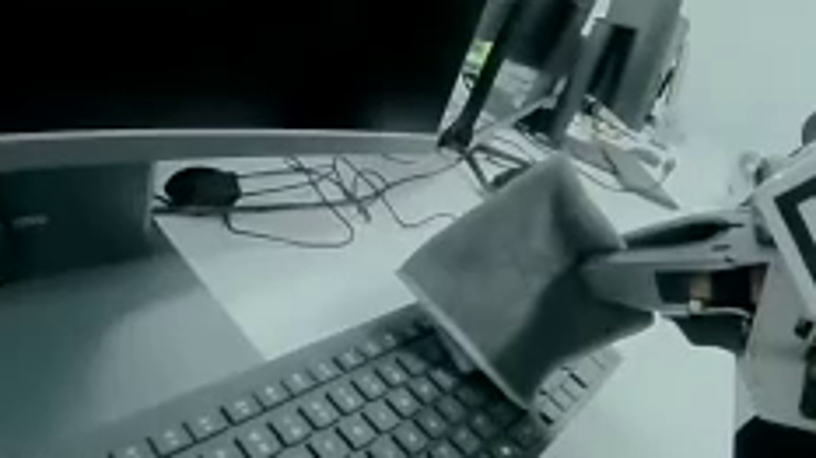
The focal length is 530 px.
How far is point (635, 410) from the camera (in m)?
0.387
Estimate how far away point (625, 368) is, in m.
0.434
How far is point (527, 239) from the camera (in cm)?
32.8
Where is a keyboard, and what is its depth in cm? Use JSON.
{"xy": [358, 428], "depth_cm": 26.6}
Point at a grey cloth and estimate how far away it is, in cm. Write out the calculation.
Position in the image: (499, 284)
Edge pixels: (450, 338), (613, 229)
Size in the image = √((613 − 450)² + (338 − 229)²) = 196 px
True size ≈ 12.3 cm
Depth = focal length × true size ÷ size in the image = 530 × 12.3 ÷ 196 = 33.3 cm
